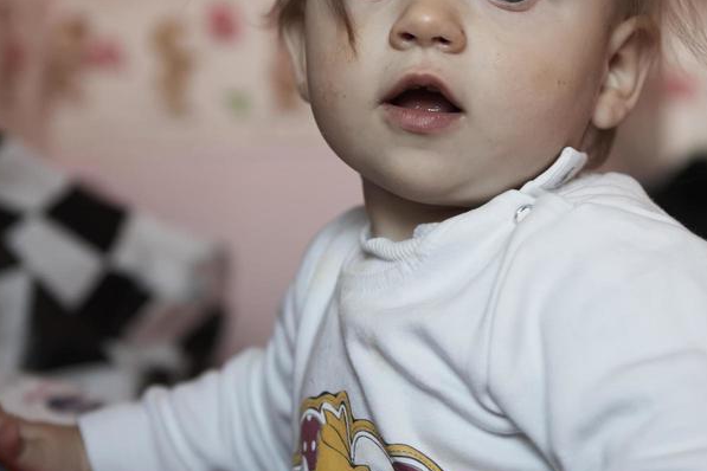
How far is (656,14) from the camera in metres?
0.72

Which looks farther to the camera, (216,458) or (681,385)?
(216,458)

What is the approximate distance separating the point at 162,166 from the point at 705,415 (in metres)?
1.20

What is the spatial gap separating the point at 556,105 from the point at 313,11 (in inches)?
5.8

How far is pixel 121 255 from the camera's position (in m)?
1.35

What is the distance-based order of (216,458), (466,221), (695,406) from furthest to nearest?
(216,458)
(466,221)
(695,406)

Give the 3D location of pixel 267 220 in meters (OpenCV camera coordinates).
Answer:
(-0.11, -0.02, 1.59)

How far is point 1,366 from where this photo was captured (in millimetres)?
1189

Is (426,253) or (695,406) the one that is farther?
(426,253)

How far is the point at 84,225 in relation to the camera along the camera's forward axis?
1.32 metres

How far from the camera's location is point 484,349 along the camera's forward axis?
600 millimetres

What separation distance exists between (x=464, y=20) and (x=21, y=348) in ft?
2.36

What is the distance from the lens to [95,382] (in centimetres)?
116

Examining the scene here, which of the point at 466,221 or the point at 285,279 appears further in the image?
the point at 285,279

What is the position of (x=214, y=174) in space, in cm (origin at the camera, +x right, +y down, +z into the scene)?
(-18, -8, 162)

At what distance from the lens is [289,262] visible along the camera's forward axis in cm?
159

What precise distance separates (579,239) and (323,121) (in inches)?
6.2

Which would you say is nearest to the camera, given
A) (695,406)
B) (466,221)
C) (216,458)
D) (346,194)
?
(695,406)

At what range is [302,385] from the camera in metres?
0.73

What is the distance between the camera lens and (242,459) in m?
0.80

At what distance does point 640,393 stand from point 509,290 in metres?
0.09

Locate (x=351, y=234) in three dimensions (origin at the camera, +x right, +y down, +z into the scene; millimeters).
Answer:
(-1, -1, 778)

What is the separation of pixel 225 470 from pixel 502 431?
9.8 inches
